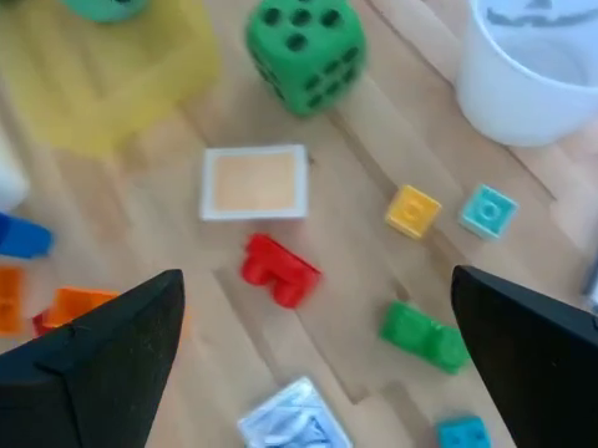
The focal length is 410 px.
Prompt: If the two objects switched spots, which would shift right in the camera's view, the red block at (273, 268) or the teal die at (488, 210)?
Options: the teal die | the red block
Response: the red block

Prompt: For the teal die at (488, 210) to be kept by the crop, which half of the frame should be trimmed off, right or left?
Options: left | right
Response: left

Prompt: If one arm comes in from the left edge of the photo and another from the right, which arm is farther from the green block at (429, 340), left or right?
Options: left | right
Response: left

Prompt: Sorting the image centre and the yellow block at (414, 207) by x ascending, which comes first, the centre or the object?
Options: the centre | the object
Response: the centre

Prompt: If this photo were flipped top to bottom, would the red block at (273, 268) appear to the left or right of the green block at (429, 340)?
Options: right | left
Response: left

